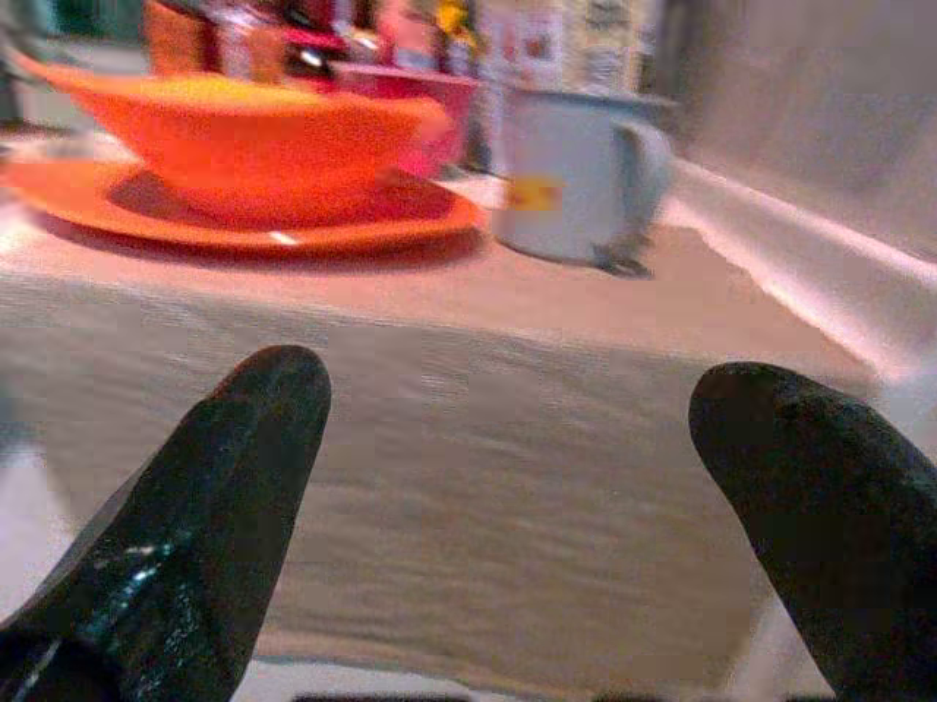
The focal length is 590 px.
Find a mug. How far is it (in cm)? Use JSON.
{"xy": [587, 157], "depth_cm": 26.7}
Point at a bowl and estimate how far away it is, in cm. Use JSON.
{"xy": [255, 154], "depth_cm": 23.9}
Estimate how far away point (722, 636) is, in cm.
25.9
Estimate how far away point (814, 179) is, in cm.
30.0
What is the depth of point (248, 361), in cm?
8.6
